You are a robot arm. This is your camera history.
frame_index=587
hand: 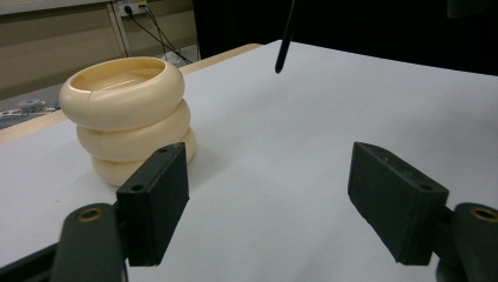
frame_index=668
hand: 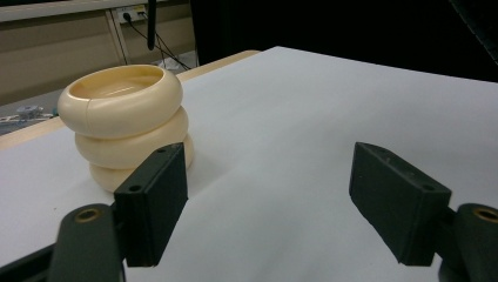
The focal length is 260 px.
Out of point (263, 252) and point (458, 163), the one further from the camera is point (458, 163).
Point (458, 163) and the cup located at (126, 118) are 325 millimeters apart.
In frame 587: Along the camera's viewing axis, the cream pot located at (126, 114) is 192 millimeters out.
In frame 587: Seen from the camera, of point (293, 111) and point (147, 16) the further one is point (147, 16).
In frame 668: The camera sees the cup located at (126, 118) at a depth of 194 millimeters.
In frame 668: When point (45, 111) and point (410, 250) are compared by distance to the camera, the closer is point (410, 250).
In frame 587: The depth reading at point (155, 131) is 214 millimeters.
